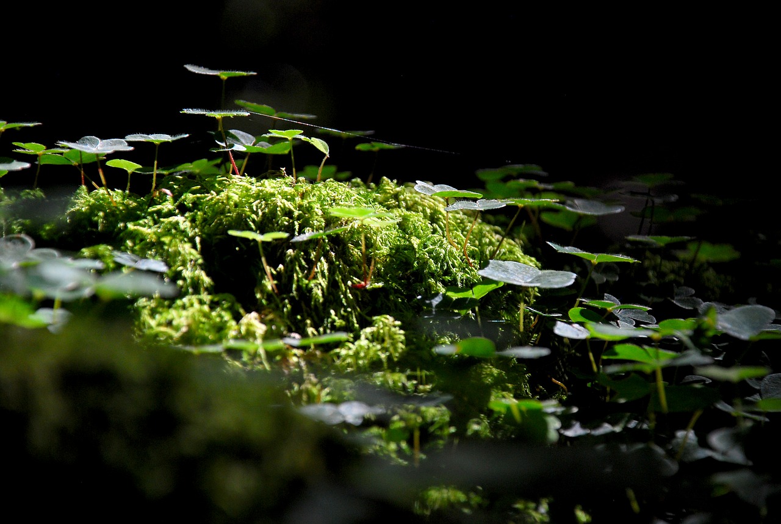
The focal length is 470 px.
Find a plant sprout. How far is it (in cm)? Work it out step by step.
Position in the image: (592, 259)
Edges: (547, 244), (638, 262)
Span in the image = √((638 − 547)² + (262 − 244)²) = 93 px
True span ≈ 2.9 cm
Distance from the camera = focal length × true span / span in the image = 470 × 2.9 / 93 = 14.7 cm
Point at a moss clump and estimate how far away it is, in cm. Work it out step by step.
Position in the image: (314, 278)
Edges: (44, 227), (521, 329)
Span in the image = √((521 − 44)² + (329 − 227)²) = 488 px
True span ≈ 15.3 cm
Distance from the camera = focal length × true span / span in the image = 470 × 15.3 / 488 = 14.7 cm
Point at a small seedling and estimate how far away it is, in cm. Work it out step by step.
Position in the image: (368, 222)
Edges: (363, 208), (368, 285)
Span in the image = √((368 − 363)² + (285 − 208)²) = 77 px
True span ≈ 2.4 cm
Distance from the camera = focal length × true span / span in the image = 470 × 2.4 / 77 = 14.6 cm
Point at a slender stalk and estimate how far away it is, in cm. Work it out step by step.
Position in the image: (468, 239)
Edges: (466, 262), (475, 213)
Span in the image = √((475 − 466)² + (262 − 213)²) = 50 px
True span ≈ 1.8 cm
Distance from the camera = focal length × true span / span in the image = 470 × 1.8 / 50 = 16.9 cm
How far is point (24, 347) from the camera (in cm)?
10.4
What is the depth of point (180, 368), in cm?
11.2
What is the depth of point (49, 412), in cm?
10.3
